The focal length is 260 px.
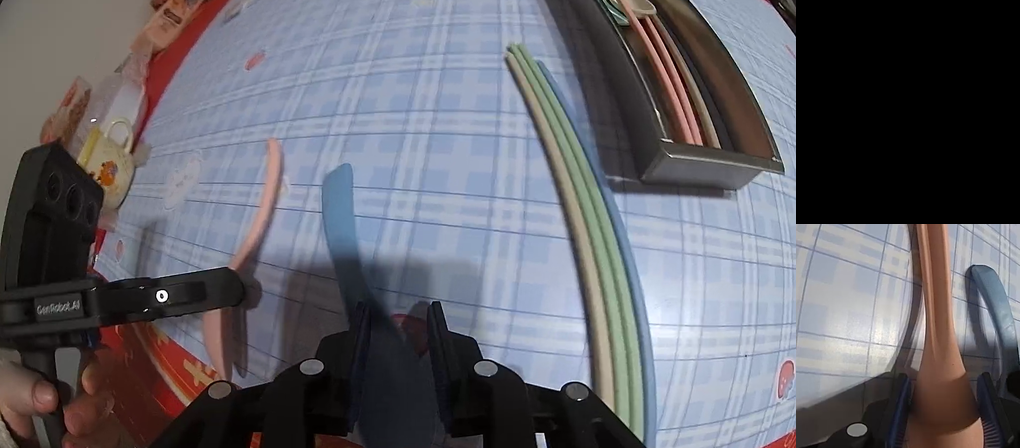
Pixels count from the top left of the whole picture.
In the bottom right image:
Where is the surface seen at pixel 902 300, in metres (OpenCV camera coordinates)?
(-0.003, -0.018, 0.131)

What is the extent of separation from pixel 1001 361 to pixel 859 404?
4.60 inches

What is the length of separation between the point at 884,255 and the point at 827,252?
30 mm

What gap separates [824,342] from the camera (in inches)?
4.17

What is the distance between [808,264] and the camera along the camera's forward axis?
10.0 centimetres

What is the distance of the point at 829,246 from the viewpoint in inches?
4.13

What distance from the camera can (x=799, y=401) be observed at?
98mm

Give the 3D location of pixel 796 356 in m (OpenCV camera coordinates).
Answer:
(-0.046, 0.009, 0.098)

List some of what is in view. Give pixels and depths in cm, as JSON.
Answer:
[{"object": "pink spoon", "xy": [939, 301], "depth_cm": 12.7}]

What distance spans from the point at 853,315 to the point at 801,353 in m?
0.03

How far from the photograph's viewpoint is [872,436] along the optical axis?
82mm

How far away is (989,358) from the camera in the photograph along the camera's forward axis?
179mm

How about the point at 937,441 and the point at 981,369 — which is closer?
the point at 937,441

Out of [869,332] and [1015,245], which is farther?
[1015,245]

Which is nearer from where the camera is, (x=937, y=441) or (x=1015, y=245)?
(x=937, y=441)

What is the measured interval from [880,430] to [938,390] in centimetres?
4.0

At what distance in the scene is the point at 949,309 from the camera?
12.8cm

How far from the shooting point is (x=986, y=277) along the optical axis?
16.2 centimetres
